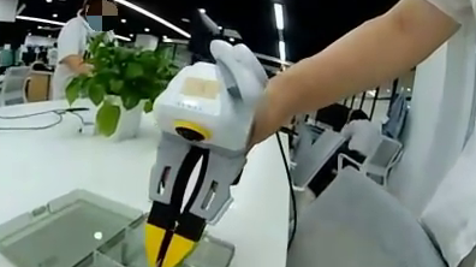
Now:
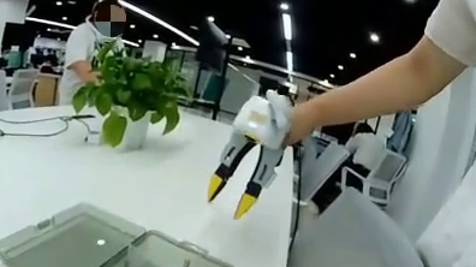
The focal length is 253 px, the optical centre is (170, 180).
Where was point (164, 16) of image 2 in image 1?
[155, 9]
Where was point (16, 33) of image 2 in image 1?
[7, 31]
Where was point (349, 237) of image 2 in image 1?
[349, 215]
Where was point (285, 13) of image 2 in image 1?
[277, 3]
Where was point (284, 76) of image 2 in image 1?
[276, 66]
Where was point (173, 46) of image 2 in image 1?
[165, 39]
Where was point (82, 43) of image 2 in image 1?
[73, 38]
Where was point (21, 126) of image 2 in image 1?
[14, 121]
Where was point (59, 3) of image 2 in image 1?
[49, 0]
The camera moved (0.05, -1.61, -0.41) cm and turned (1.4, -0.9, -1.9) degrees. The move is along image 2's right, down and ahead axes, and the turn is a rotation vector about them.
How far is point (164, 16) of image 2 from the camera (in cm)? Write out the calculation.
In image 1: (155, 9)
Lens distortion: too large to triangulate
Estimated depth ≈ 471.9 cm
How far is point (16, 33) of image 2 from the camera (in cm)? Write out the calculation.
In image 1: (7, 31)
Lens distortion: too large to triangulate
Estimated depth ≈ 274.2 cm
